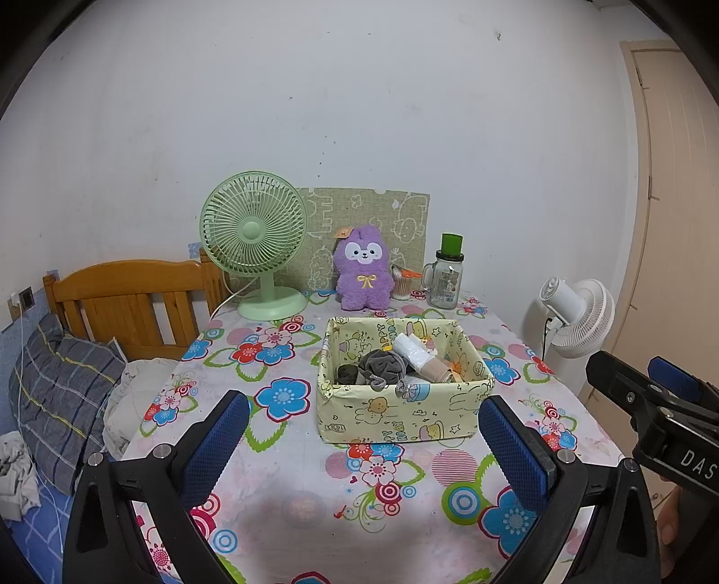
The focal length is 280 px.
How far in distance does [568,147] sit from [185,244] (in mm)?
1296

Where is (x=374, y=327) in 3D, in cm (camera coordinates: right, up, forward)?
(1.7, -1.9, 39.9)

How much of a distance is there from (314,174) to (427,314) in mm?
455

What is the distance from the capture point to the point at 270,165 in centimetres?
61.1

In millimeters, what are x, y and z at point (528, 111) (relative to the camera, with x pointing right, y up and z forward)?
(531, 648, 584)

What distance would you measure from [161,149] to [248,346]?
0.637 metres

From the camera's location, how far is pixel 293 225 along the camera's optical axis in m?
0.501

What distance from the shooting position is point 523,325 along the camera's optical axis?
3.005 ft

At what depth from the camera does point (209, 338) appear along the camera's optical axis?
50.8 centimetres

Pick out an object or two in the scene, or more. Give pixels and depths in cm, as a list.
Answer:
- white floor fan (579, 314): 68.3 cm
- wooden headboard (126, 305): 66.6 cm
- patterned board (373, 220): 71.0 cm
- purple plush toy (362, 270): 64.1 cm
- small jar (401, 285): 70.8 cm
- pale yellow cartoon-print fabric box (400, 418): 28.2 cm

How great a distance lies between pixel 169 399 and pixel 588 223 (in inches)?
52.94

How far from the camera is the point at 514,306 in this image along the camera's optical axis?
0.876m

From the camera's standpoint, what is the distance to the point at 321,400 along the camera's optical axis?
268 millimetres

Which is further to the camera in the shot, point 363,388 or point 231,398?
point 363,388

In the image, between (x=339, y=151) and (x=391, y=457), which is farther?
(x=339, y=151)

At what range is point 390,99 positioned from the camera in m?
0.566

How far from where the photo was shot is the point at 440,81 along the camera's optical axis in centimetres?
54.4

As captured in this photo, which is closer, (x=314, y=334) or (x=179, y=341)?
(x=314, y=334)
